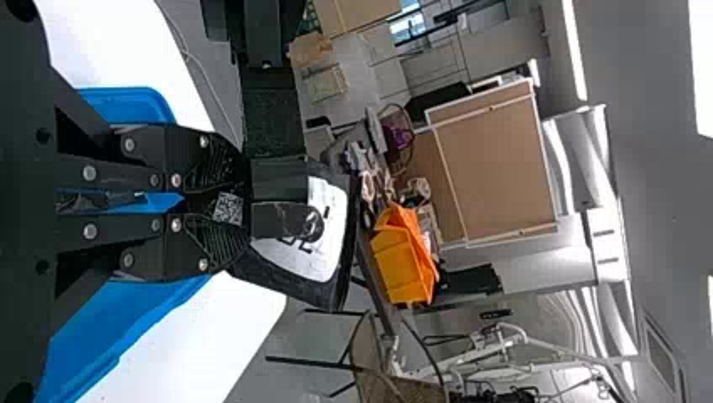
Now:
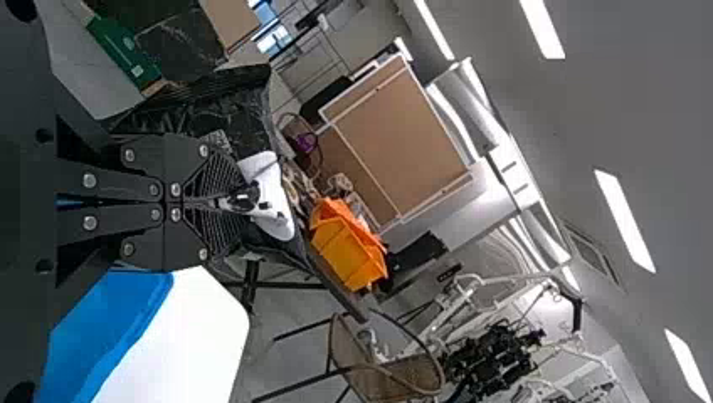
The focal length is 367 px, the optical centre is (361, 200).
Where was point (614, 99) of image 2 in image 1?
out of view
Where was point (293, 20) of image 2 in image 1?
[433, 13]
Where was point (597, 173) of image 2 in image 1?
[710, 280]
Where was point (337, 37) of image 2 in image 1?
[469, 42]
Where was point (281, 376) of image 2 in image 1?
[299, 346]
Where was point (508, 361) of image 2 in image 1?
out of view
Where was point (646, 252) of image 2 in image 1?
out of view
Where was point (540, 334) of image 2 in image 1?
out of view
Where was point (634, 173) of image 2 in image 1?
out of view
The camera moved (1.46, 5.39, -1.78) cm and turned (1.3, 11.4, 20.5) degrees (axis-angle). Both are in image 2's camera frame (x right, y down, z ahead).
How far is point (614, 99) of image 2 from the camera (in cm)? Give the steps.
In image 1: out of view, so can't triangulate
Depth ≈ 270.0 cm
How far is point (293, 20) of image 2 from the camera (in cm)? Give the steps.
In image 1: (433, 13)
Lens distortion: small
Without the rotation = (433, 13) rotated by (-1.3, -11.4, -20.5) degrees = (293, 23)
Parallax in y = 23 − 20 = 3 px, too small to triangulate
Depth ≈ 565.2 cm
